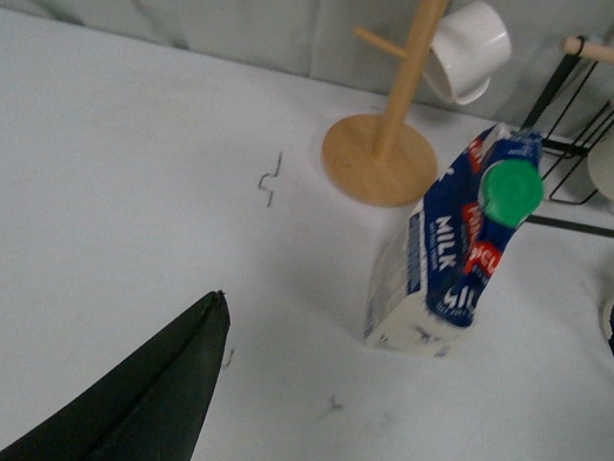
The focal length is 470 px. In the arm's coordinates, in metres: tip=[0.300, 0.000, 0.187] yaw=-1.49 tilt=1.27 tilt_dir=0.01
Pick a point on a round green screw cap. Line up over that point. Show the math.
Round green screw cap: at (513, 185)
Spot straight below the gripper: below the picture
Gap right in the picture ≈ 0.085 m
Gap up in the picture ≈ 0.116 m
Picture right, in the arm's axes = (cos(yaw), sin(yaw)) = (cos(-1.49), sin(-1.49)) = (0.081, -0.997)
Picture up, in the arm's axes = (-sin(yaw), cos(yaw)) = (0.997, 0.081)
Move = gap right · picture right + gap up · picture up = 0.085 · (0.081, -0.997) + 0.116 · (0.997, 0.081) = (0.123, -0.075) m
Target = tip + move = (0.300, 0.000) + (0.123, -0.075) = (0.423, -0.075) m
Distance to move = √(0.123² + (-0.075)²) = 0.144 m
Lined up before the move (within 0.02 m)? 0.144 ≥ 0.02, so no
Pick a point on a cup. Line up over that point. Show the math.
Cup: at (471, 44)
Spot straight below the gripper: below the picture
Gap right in the picture ≈ 0.104 m
Gap up in the picture ≈ 0.315 m
Picture right, in the arm's axes = (cos(yaw), sin(yaw)) = (cos(-1.49), sin(-1.49)) = (0.081, -0.997)
Picture up, in the arm's axes = (-sin(yaw), cos(yaw)) = (0.997, 0.081)
Move = gap right · picture right + gap up · picture up = 0.104 · (0.081, -0.997) + 0.315 · (0.997, 0.081) = (0.322, -0.078) m
Target = tip + move = (0.300, 0.000) + (0.322, -0.078) = (0.622, -0.078) m
Distance to move = √(0.322² + (-0.078)²) = 0.331 m
Lined up before the move (within 0.02 m)? 0.331 ≥ 0.02, so no
